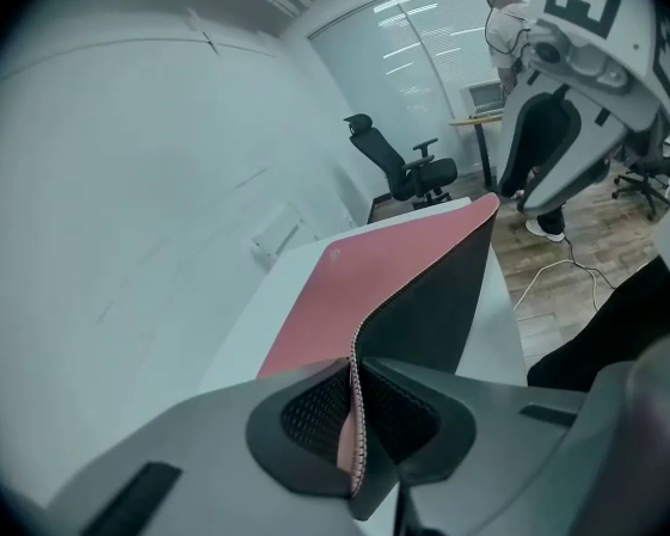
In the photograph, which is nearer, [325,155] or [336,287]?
[336,287]

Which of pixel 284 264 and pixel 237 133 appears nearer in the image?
pixel 284 264

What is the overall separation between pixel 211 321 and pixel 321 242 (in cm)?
44.5

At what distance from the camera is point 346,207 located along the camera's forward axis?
1612 millimetres

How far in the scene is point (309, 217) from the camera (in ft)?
3.648

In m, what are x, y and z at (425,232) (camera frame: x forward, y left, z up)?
(0.309, -0.169, 0.068)

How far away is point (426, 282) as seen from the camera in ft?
0.418

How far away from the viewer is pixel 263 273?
2.447 feet

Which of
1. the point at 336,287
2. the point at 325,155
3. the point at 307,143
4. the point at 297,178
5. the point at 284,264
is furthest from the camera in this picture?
the point at 325,155

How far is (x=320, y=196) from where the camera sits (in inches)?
50.12

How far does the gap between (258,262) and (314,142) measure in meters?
1.212

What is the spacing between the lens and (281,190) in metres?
0.940

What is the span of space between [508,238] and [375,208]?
5.469 feet

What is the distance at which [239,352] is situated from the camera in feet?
1.142

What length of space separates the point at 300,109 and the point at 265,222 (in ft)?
4.050

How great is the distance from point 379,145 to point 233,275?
1.438m

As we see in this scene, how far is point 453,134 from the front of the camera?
4.994 feet

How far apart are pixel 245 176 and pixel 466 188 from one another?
2.002m

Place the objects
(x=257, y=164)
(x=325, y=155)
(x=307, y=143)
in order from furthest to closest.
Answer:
(x=325, y=155) → (x=307, y=143) → (x=257, y=164)

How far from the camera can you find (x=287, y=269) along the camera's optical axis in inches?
20.40

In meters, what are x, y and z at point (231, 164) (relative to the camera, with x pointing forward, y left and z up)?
(0.697, 0.471, 0.466)

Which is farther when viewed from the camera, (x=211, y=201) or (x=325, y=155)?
(x=325, y=155)

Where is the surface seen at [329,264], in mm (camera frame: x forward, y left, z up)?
(394, 13, 8)
